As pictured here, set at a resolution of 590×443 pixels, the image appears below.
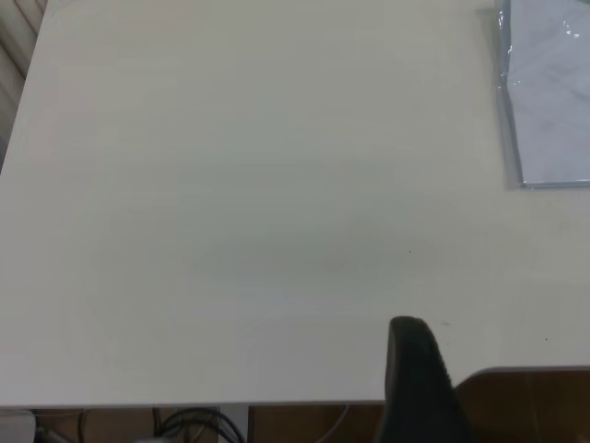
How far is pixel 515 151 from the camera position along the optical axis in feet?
1.775

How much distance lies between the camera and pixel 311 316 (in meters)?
0.480

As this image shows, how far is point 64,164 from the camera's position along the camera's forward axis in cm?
55.7

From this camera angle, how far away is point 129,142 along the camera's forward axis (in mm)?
565

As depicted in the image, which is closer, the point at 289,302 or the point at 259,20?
the point at 289,302

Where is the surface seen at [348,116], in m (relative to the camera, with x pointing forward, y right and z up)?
(0.569, 0.048, 0.112)

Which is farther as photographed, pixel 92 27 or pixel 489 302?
pixel 92 27

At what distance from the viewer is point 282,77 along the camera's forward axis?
59.5 cm

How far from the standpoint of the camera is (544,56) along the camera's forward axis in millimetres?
581

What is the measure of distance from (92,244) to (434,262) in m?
0.308

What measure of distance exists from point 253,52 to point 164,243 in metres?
0.237

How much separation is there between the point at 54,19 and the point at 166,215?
0.963 feet

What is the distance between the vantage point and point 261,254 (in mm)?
507

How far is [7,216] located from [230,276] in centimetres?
22.2

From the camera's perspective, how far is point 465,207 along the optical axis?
1.706 ft

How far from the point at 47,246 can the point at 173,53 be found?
0.245m

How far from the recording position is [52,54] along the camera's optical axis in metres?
0.620

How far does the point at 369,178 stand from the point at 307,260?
0.103m

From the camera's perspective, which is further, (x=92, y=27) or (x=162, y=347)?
(x=92, y=27)

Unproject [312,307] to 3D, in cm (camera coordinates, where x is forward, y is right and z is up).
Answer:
(48.3, 0.9, -6.8)

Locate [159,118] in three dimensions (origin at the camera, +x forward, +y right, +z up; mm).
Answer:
(577, -145, 112)
